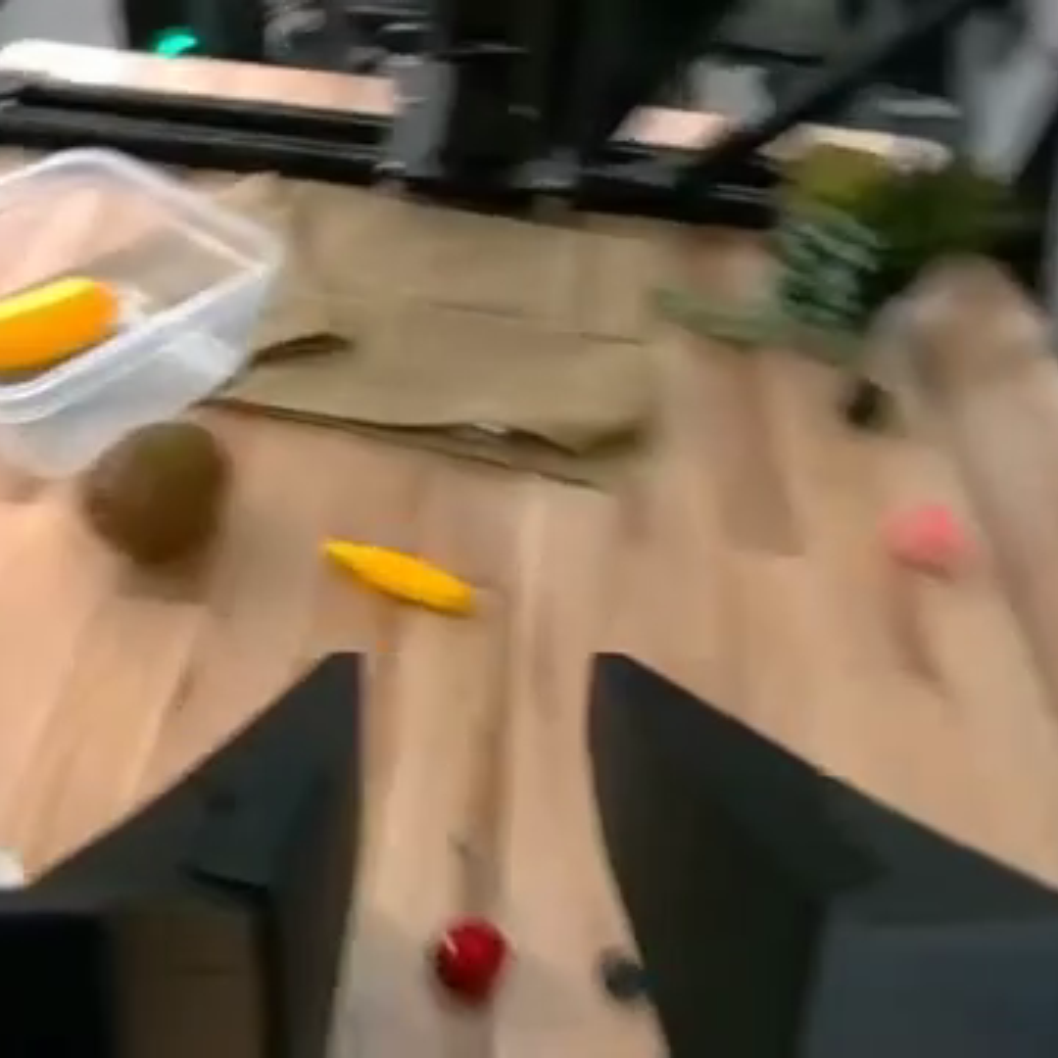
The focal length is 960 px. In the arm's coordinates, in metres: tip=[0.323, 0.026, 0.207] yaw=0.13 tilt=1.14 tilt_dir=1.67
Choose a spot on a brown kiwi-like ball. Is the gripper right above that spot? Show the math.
Brown kiwi-like ball: at (154, 483)
Going straight down, the gripper lands: below the image
Error right in the image ≈ -0.103 m
Error up in the image ≈ 0.229 m
Image right, in the arm's axes = (cos(yaw), sin(yaw)) = (cos(0.13), sin(0.13)) = (0.992, 0.130)
Image up, in the arm's axes = (-sin(yaw), cos(yaw)) = (-0.130, 0.992)
Move = error right × image right + error up × image up = -0.103 × (0.992, 0.130) + 0.229 × (-0.130, 0.992) = (-0.132, 0.214) m
Target = tip + move = (0.323, 0.026) + (-0.132, 0.214) = (0.191, 0.240) m
Length of the move = √((-0.132)² + 0.214²) = 0.251 m
Lined up (within 0.02 m)? 0.251 ≥ 0.02, so no
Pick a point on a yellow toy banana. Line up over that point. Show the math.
Yellow toy banana: at (404, 574)
Going straight down, the gripper lands: below the image
Error right in the image ≈ 0.000 m
Error up in the image ≈ 0.211 m
Image right, in the arm's axes = (cos(yaw), sin(yaw)) = (cos(0.13), sin(0.13)) = (0.992, 0.130)
Image up, in the arm's axes = (-sin(yaw), cos(yaw)) = (-0.130, 0.992)
Move = error right × image right + error up × image up = 0.000 × (0.992, 0.130) + 0.211 × (-0.130, 0.992) = (-0.027, 0.209) m
Target = tip + move = (0.323, 0.026) + (-0.027, 0.209) = (0.296, 0.235) m
Length of the move = √((-0.027)² + 0.209²) = 0.211 m
Already lined up (within 0.02 m)? 0.211 ≥ 0.02, so no
